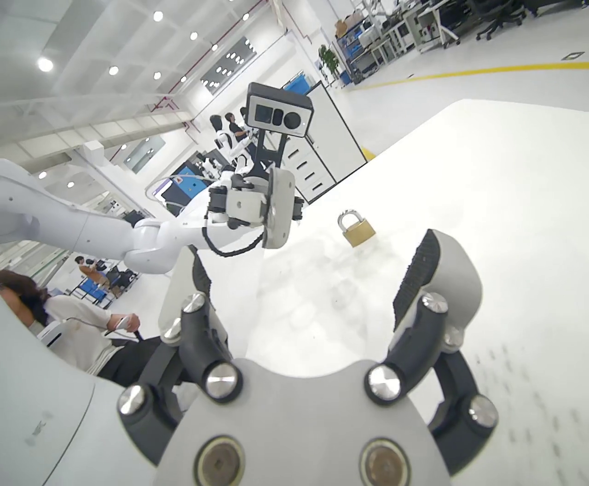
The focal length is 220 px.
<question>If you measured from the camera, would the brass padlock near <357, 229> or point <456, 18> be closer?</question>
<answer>brass padlock near <357, 229></answer>
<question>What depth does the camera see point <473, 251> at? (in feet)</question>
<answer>0.7</answer>
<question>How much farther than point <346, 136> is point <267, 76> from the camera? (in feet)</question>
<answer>10.2</answer>
